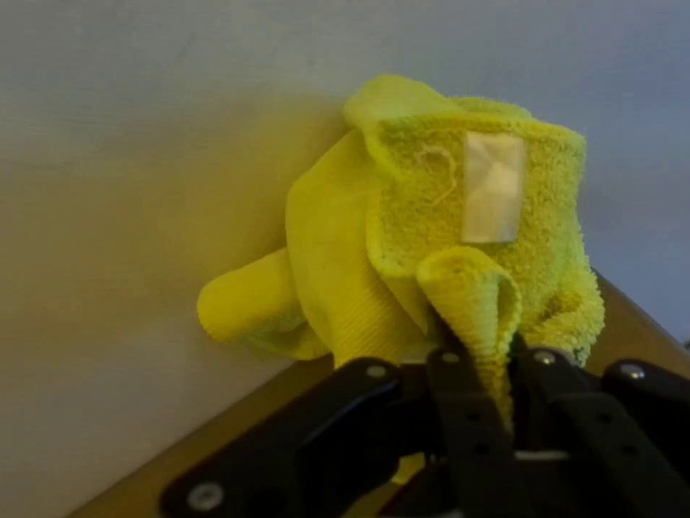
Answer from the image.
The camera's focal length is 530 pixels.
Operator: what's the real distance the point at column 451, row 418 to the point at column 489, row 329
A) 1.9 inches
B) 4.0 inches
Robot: A
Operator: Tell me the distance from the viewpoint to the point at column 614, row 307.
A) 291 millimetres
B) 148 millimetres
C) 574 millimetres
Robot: A
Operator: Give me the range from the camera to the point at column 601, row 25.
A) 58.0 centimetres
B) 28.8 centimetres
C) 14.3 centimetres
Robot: B
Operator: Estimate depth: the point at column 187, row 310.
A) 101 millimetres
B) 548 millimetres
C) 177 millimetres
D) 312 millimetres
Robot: D
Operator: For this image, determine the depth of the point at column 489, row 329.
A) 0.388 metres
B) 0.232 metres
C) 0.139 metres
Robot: C
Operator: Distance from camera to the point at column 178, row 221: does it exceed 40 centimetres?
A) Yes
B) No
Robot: B
